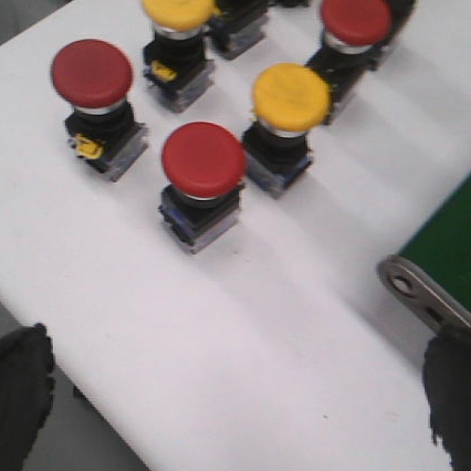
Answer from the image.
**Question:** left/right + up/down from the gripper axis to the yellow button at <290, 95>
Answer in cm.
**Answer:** right: 3 centimetres, up: 4 centimetres

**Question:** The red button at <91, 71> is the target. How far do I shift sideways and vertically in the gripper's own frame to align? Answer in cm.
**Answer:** left: 7 centimetres, up: 6 centimetres

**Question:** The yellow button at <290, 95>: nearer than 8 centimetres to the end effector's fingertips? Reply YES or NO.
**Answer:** NO

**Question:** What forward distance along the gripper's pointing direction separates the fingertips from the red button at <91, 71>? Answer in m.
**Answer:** approximately 0.17 metres

